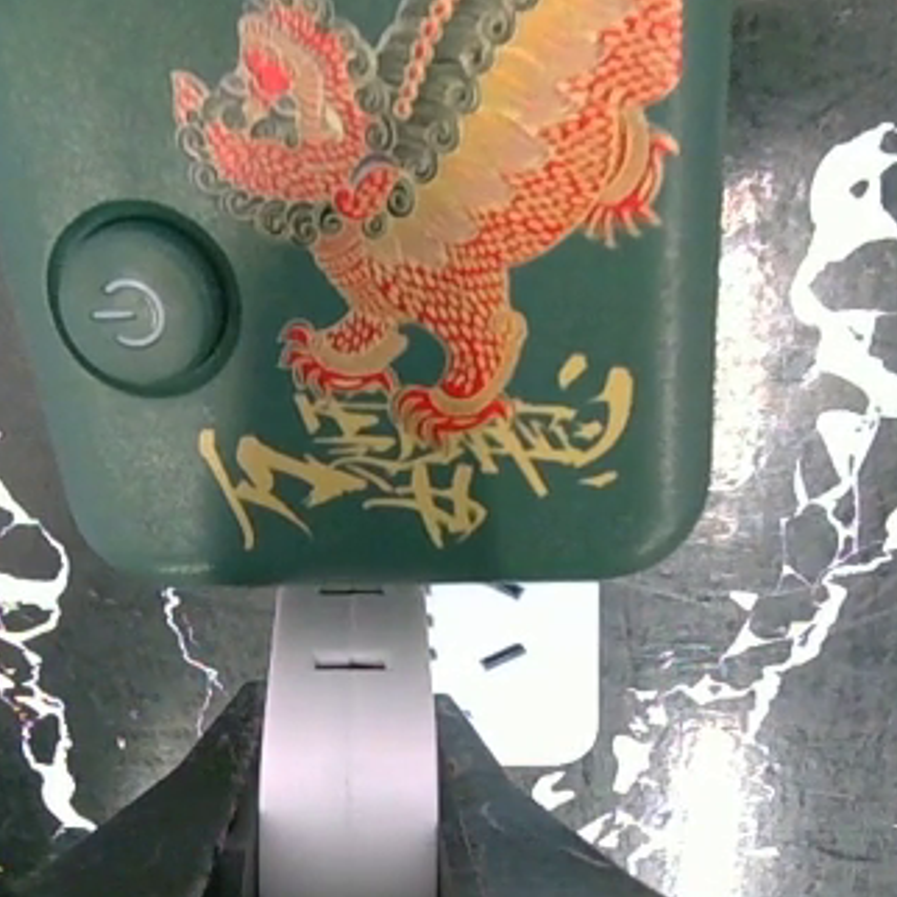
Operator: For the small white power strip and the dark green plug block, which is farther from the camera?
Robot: the small white power strip
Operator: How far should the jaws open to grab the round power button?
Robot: 14mm
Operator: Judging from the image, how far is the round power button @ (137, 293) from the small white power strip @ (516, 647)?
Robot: 101mm
